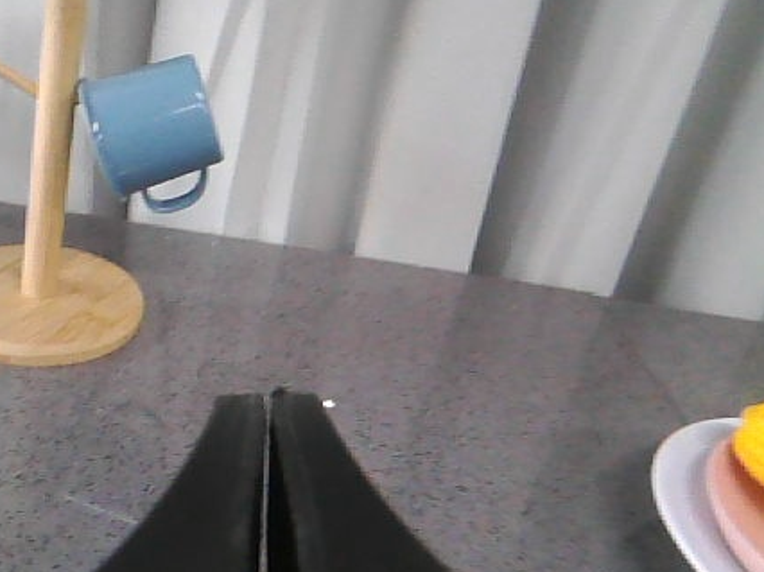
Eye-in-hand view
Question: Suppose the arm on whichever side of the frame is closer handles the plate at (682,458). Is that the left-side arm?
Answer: no

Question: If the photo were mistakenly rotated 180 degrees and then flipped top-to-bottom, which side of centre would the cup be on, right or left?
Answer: right

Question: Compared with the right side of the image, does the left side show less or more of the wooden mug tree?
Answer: more

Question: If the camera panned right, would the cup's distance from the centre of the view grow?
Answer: yes

